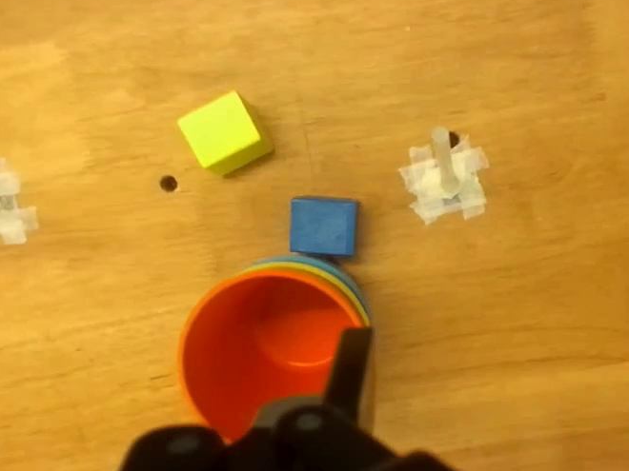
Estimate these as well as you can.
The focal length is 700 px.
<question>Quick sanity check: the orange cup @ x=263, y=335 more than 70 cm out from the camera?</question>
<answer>no</answer>
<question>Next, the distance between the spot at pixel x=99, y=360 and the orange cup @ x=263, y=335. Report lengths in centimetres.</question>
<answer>10.2</answer>
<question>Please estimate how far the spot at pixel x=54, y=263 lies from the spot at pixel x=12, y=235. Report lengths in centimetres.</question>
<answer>2.7</answer>
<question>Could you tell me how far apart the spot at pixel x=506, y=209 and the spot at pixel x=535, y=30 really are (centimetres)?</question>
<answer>10.0</answer>
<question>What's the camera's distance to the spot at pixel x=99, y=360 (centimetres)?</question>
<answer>42.5</answer>
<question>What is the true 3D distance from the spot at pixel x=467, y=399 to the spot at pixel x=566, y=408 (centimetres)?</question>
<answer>6.0</answer>
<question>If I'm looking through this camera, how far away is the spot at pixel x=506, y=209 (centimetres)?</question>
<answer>38.8</answer>
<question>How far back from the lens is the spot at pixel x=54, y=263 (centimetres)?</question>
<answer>42.2</answer>
